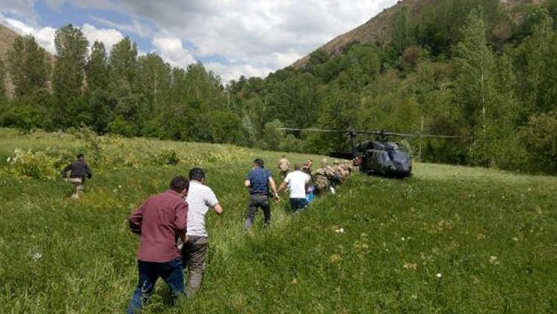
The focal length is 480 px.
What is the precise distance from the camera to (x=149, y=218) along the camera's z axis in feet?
24.0

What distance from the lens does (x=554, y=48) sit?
48.2 m

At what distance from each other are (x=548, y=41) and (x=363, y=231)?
4971 centimetres

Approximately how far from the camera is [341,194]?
18.5 meters

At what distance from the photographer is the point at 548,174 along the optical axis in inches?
1270

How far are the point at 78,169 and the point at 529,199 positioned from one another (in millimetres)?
18445

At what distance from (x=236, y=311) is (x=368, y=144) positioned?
72.1ft

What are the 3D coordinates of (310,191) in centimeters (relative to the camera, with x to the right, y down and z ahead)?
(125, 136, 1859)

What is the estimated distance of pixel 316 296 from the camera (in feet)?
25.2

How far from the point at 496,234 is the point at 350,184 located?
10.9m

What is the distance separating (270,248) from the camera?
10.6 m

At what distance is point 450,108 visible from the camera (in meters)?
53.8

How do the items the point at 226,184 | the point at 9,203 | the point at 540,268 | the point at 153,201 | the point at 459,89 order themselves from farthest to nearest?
the point at 459,89
the point at 226,184
the point at 9,203
the point at 540,268
the point at 153,201

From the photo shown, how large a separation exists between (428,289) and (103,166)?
83.9 ft

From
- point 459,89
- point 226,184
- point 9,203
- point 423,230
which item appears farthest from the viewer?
point 459,89

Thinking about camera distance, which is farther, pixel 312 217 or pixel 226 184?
pixel 226 184

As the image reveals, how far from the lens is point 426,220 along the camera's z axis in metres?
13.1

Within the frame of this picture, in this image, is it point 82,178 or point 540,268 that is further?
point 82,178

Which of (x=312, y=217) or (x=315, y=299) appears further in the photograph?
(x=312, y=217)

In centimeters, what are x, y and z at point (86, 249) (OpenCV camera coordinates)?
(-401, 193, 998)

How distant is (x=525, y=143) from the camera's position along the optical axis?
32972 millimetres

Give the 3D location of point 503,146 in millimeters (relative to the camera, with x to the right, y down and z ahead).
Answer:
(21082, -995, 44406)

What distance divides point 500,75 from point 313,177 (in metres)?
42.6
